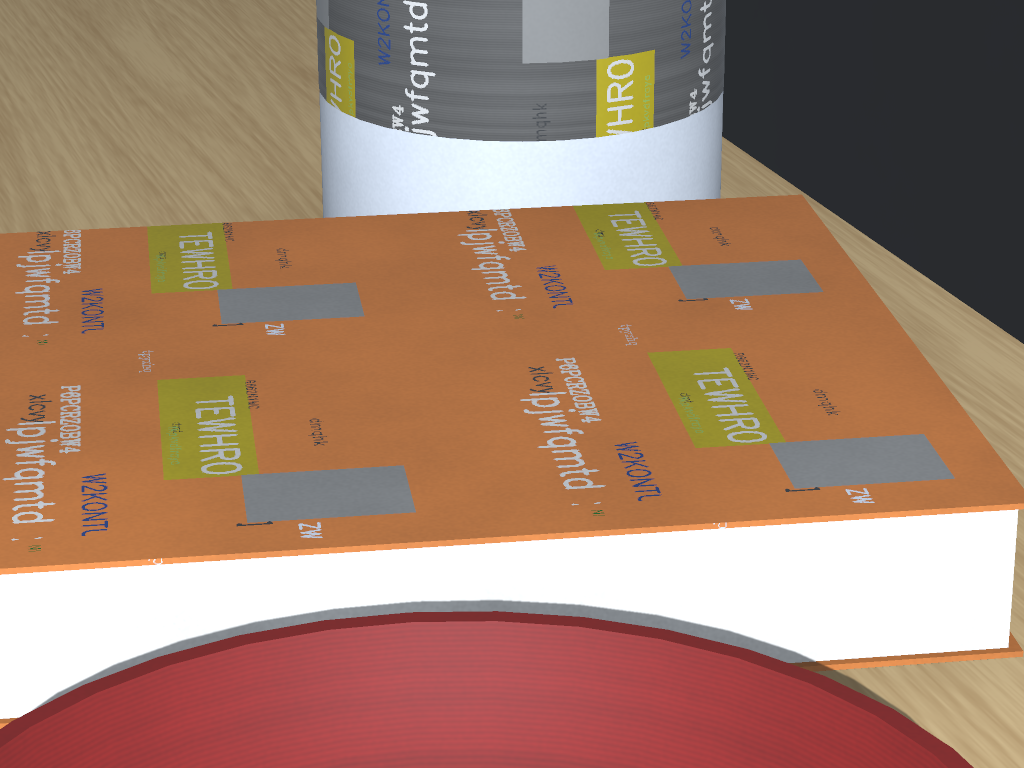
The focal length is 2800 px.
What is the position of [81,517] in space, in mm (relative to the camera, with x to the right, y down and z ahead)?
(-66, 21, 432)

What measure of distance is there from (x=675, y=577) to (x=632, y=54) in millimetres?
165

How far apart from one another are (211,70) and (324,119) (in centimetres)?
17.1

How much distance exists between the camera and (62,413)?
471 millimetres

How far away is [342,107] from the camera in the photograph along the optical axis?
1.927ft

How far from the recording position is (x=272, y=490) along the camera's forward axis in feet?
1.448

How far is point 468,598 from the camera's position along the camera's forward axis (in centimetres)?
43.0

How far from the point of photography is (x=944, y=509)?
0.434m

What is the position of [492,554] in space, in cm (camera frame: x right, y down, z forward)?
(-0.3, 2.6, 42.8)

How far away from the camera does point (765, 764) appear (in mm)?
368

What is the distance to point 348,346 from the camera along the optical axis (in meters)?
0.499

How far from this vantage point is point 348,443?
459 mm

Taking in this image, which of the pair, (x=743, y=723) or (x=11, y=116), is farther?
(x=11, y=116)

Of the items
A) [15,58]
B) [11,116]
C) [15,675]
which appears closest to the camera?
[15,675]

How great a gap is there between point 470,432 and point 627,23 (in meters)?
0.133

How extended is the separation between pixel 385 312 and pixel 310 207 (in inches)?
5.72

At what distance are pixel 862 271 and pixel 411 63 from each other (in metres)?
0.114

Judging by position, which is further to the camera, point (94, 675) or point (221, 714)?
point (94, 675)

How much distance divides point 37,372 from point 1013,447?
0.181m

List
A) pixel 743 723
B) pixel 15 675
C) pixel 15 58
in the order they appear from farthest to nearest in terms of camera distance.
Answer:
1. pixel 15 58
2. pixel 15 675
3. pixel 743 723

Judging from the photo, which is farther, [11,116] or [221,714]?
[11,116]

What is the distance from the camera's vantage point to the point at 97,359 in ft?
1.619

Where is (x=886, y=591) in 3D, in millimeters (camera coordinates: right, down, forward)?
(59, 33, 440)
